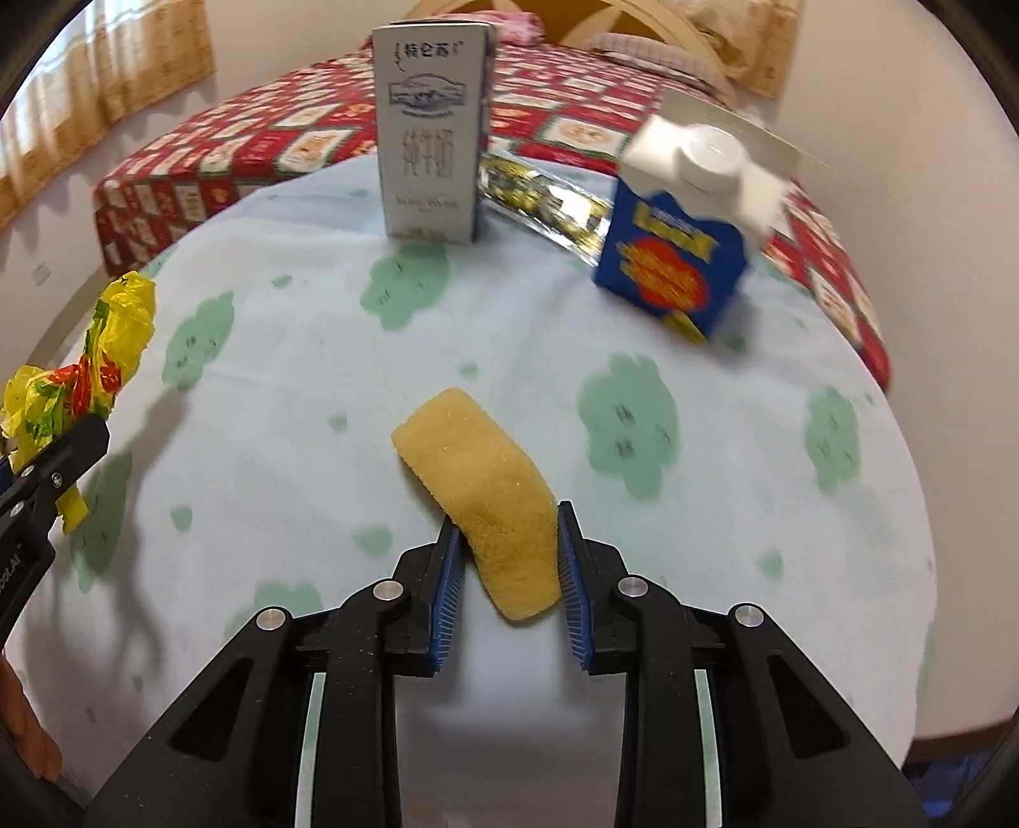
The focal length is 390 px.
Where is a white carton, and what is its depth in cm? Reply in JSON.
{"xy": [433, 191], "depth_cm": 18.4}
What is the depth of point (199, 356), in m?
0.155
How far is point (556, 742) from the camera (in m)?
0.092
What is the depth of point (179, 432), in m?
0.134
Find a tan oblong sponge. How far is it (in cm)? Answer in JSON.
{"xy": [479, 476], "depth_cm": 11.1}
